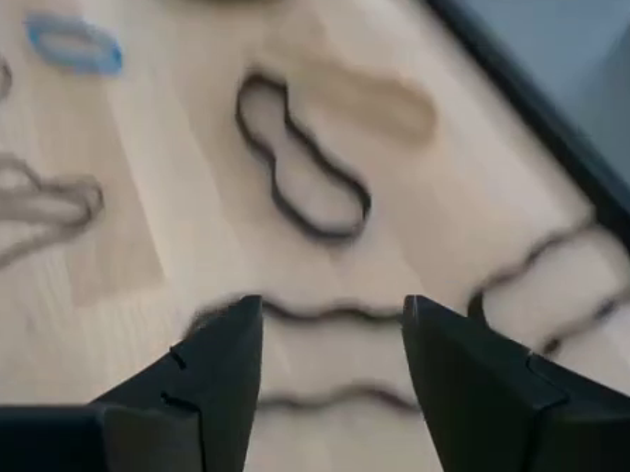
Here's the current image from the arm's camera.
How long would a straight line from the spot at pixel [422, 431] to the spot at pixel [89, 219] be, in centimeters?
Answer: about 21.2 centimeters
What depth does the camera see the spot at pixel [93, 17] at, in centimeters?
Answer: about 34.0 centimeters
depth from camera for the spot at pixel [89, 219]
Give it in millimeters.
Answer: about 253 millimeters
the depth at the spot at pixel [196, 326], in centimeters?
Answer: about 23.4 centimeters
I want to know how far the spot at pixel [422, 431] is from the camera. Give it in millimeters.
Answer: about 230 millimeters
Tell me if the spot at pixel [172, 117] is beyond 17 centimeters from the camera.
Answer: yes
